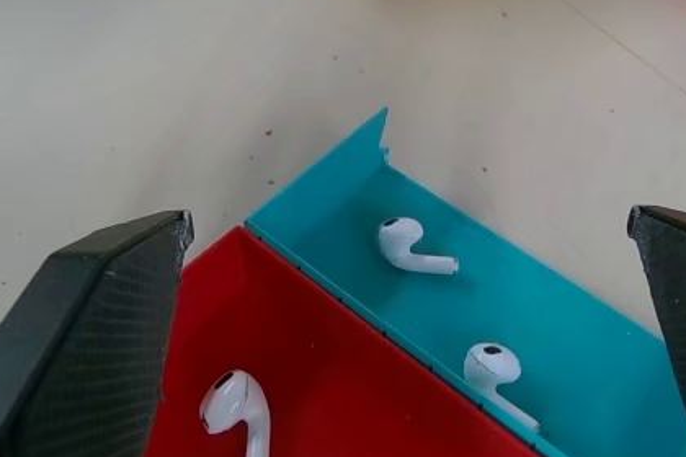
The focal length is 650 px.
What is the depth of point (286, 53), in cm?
31.9
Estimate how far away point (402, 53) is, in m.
0.333
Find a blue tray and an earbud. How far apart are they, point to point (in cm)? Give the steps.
Blue tray: at (510, 292), depth ≈ 23.6 cm
Earbud: at (400, 232), depth ≈ 22.7 cm
Difference in the image plane ≈ 4.6 cm
Depth difference = 23.6 - 22.7 = 0.9 cm
Distance = sqrt(difference in the image plane^2 + depth difference^2) = sqrt(4.6^2 + 0.9^2) = 4.7 cm
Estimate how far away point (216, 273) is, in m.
0.202
